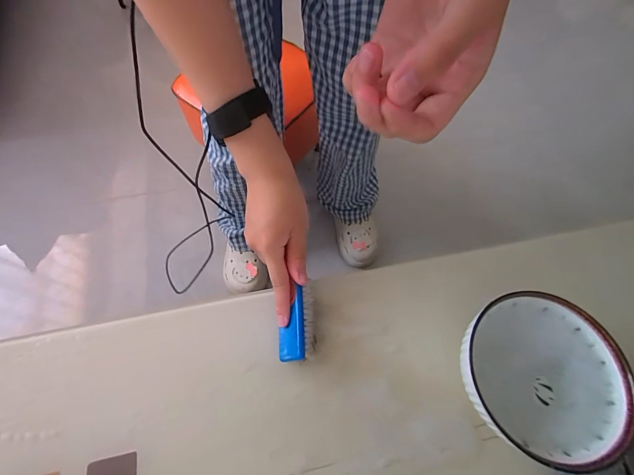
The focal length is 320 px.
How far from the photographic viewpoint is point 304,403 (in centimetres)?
30.0

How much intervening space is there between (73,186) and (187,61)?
188.4 cm

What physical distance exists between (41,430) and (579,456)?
1.443ft

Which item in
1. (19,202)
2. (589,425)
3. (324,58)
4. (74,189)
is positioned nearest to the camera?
(589,425)

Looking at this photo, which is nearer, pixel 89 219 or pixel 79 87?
pixel 79 87

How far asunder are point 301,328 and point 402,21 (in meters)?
0.249

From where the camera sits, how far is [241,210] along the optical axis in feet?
2.292

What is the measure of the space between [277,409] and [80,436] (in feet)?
0.561

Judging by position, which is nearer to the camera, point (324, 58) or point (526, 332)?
point (526, 332)

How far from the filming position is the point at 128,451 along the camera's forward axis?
0.923ft

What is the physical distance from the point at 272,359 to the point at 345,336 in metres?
0.075

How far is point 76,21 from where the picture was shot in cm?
157.2

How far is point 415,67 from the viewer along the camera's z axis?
14.0cm

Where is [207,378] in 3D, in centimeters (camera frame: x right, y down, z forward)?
(-10.6, 13.5, 31.1)

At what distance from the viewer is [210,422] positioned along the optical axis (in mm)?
296

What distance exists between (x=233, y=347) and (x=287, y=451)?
10.3cm

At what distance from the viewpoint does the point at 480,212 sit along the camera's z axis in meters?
0.932

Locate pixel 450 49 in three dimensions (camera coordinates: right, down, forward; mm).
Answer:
(58, -82, 139)

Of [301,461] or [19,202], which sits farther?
[19,202]

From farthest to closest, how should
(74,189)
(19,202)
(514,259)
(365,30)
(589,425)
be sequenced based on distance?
(74,189) > (19,202) > (514,259) > (365,30) > (589,425)

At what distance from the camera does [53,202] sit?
5.338 ft

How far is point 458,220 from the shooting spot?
1.022m

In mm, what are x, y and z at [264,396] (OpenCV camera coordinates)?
(-50, 150, 306)
